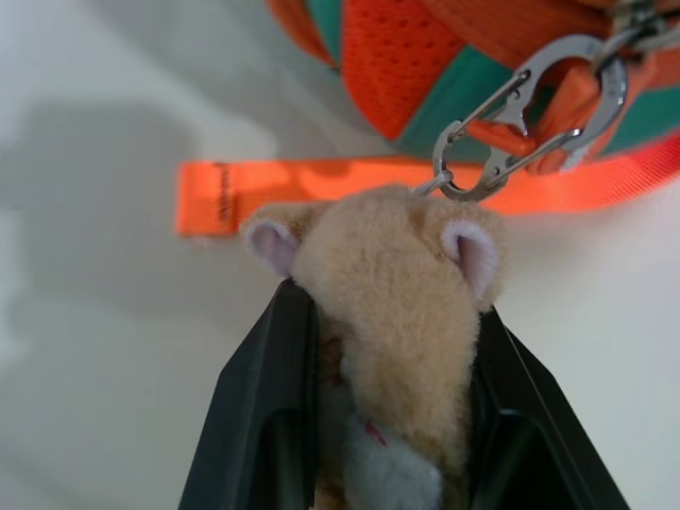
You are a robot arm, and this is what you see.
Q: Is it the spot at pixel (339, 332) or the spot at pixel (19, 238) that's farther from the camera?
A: The spot at pixel (19, 238) lies farther out.
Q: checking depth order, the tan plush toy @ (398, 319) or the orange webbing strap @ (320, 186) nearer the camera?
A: The tan plush toy is the nearer one.
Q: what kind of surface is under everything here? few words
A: plain whitish-grey surface
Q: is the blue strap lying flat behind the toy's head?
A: no, that strap is orange
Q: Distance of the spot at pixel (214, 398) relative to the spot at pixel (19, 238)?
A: ~12.1 cm
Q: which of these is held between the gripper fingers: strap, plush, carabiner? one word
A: plush
